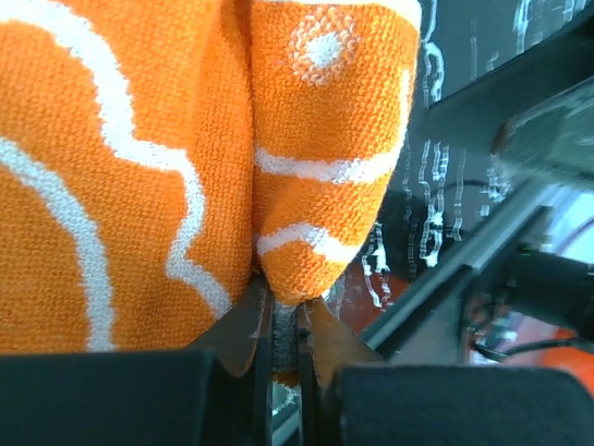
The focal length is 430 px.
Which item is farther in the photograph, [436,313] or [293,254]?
[436,313]

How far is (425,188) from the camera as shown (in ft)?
0.84

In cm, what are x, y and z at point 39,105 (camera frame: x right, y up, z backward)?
(-5.2, 2.4, -8.5)

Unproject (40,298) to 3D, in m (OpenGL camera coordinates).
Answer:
(-0.057, -0.017, -0.094)

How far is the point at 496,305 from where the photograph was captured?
0.40 meters

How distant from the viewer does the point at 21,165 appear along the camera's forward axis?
86 millimetres

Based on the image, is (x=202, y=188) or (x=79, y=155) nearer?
(x=79, y=155)

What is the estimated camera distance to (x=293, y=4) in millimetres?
112

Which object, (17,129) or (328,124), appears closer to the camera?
(17,129)

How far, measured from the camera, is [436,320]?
318 millimetres

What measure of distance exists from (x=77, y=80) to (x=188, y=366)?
0.07m

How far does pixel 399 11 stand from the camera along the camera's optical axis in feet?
0.36

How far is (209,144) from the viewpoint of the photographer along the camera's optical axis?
0.11m

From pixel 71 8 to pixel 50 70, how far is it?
1.4 cm

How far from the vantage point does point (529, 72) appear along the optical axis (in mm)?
175

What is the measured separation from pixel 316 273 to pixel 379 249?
4.90 inches

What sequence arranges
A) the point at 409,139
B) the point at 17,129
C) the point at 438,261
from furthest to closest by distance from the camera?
the point at 438,261 > the point at 409,139 > the point at 17,129

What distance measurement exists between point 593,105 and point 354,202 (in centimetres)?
6.3

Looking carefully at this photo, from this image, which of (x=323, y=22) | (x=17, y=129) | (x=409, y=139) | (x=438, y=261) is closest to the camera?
(x=17, y=129)

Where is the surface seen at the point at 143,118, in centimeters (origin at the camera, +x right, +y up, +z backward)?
(-3.5, 2.4, -9.8)

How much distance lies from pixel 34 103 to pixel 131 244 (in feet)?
0.12

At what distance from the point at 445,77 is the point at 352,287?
12.8cm

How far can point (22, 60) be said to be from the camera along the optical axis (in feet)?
0.27
